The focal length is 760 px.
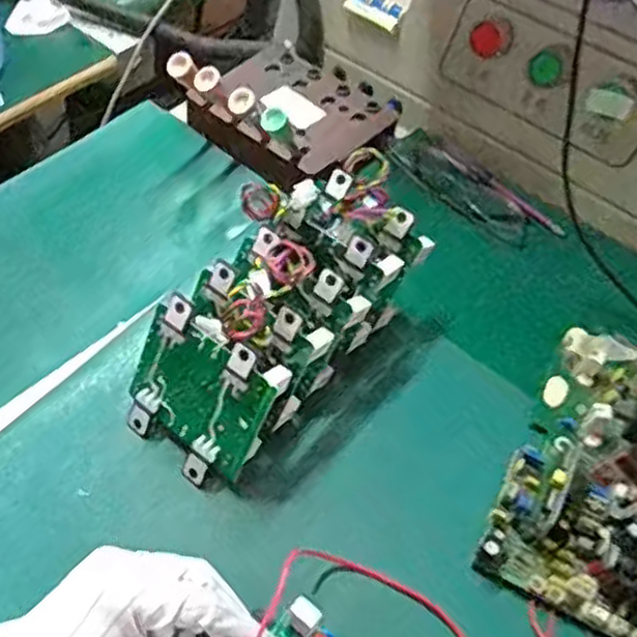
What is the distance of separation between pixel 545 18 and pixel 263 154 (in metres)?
0.22

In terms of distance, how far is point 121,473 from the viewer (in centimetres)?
44.8

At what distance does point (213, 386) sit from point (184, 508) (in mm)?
74

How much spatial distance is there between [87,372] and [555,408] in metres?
0.30

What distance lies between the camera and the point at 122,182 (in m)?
0.60

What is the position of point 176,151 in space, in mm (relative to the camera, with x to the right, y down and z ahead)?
(-122, -138, 628)

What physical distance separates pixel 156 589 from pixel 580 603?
0.769 feet

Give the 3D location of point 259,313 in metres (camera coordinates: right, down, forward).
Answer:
(-0.036, -0.002, 0.429)

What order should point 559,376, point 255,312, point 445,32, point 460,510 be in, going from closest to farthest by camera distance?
point 255,312, point 460,510, point 559,376, point 445,32

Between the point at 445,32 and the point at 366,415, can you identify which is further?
the point at 445,32

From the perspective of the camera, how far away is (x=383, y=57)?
67.8 cm

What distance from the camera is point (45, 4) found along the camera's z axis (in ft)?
2.54

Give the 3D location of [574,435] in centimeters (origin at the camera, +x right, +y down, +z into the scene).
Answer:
(15.1, 7.3, 50.2)

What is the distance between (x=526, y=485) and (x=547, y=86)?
0.29 metres

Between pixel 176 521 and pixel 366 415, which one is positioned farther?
pixel 366 415

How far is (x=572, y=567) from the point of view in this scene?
1.468ft

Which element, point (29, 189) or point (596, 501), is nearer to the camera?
point (596, 501)

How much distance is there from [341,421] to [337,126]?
263 millimetres

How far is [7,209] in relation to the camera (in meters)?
0.56

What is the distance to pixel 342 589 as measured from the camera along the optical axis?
16.88 inches

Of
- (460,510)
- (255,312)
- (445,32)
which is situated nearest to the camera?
(255,312)

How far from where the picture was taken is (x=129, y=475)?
1.470 feet

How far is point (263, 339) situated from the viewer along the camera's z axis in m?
0.43
